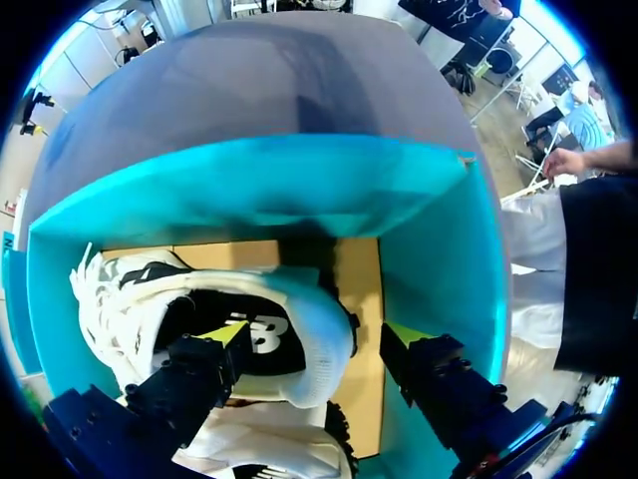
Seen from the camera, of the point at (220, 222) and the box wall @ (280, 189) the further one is the point at (220, 222).
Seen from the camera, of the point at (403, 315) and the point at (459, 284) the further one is the point at (403, 315).
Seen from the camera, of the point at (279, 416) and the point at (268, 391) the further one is the point at (279, 416).
